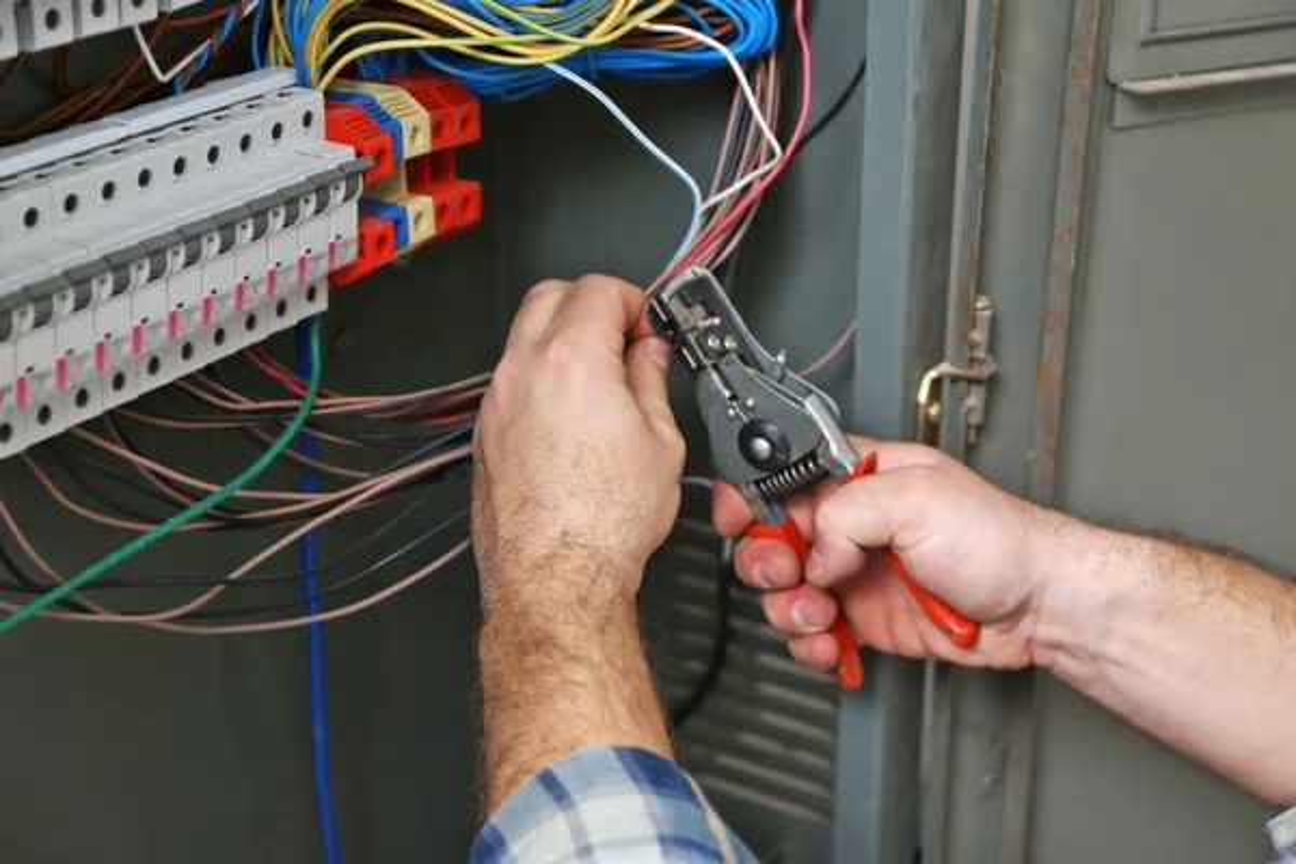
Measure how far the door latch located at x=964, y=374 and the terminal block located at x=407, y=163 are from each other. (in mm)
247 millimetres
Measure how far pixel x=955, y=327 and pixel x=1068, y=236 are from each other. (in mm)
59 millimetres
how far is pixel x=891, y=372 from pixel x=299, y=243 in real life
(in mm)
245 millimetres
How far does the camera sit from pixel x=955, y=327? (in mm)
983 millimetres
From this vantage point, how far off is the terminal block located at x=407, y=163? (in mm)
996 millimetres
